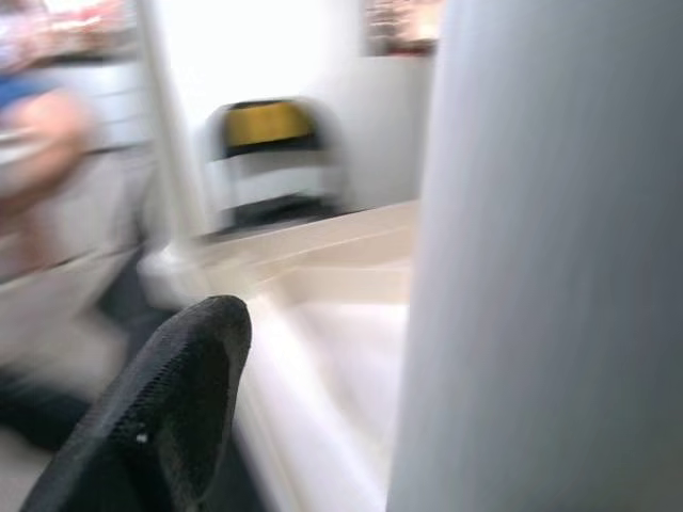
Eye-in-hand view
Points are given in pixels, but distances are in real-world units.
Question: What's the straight distance from the spot at pixel (162, 370) over to the spot at pixel (498, 361)? No need to be exact.
Answer: 5 cm.

Question: Is the gap between the camera and the leg near (544, 257) smaller than 3 cm? (Y/N)
Answer: N.

Question: Is the gap between the camera and the spot at pixel (162, 370) smaller than 4 cm? (Y/N)
Answer: N.

